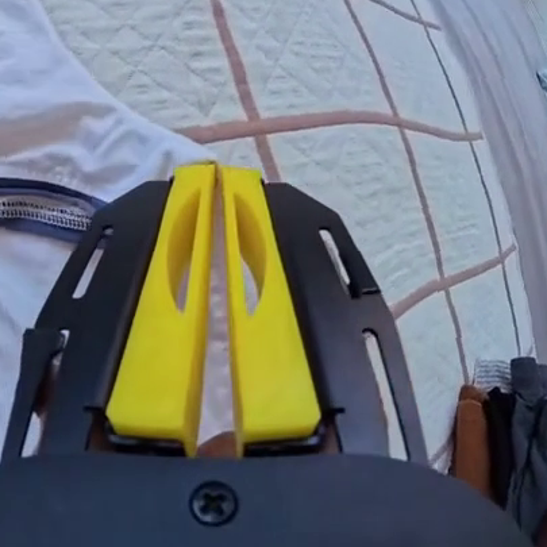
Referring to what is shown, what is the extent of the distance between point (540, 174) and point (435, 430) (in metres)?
0.75

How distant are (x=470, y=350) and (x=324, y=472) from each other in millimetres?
499

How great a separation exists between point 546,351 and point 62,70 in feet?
3.11

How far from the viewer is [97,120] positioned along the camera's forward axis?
0.21 m

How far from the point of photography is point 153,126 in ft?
0.76

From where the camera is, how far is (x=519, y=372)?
428 mm

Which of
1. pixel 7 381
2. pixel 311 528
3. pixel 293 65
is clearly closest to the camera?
pixel 311 528

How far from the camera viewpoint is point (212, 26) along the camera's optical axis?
0.27 metres

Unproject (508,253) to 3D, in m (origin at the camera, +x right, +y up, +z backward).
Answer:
(0.409, 0.023, -0.594)

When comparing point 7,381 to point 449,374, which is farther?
point 449,374

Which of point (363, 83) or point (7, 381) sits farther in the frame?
point (363, 83)

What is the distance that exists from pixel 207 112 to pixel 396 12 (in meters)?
0.41

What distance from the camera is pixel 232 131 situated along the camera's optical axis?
27.2 centimetres

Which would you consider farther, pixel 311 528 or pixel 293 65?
pixel 293 65

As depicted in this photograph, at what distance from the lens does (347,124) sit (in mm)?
354

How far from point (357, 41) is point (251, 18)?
0.16 m

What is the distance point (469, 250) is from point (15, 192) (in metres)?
0.53

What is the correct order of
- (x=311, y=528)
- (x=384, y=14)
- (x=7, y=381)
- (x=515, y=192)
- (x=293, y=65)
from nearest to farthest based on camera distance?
(x=311, y=528), (x=7, y=381), (x=293, y=65), (x=384, y=14), (x=515, y=192)

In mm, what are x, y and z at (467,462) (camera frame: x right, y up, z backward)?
(237, -231, -402)

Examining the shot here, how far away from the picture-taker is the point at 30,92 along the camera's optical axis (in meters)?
0.18

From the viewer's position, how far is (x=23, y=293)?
18.0 cm

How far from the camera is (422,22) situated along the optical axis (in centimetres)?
50.8

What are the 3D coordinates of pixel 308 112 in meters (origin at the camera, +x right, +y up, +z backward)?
(0.035, 0.144, -0.323)
